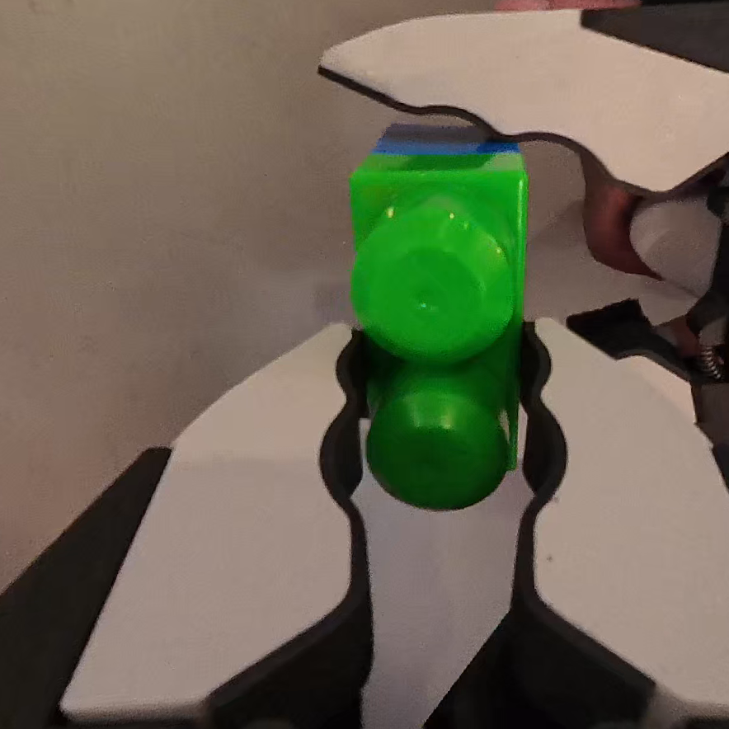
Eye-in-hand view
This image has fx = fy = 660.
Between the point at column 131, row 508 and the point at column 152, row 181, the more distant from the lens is the point at column 152, row 181.
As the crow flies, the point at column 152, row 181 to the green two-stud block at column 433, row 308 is 20.2cm.
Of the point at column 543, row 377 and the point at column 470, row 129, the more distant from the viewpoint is the point at column 470, row 129.
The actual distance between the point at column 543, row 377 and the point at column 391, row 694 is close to 27.6cm.
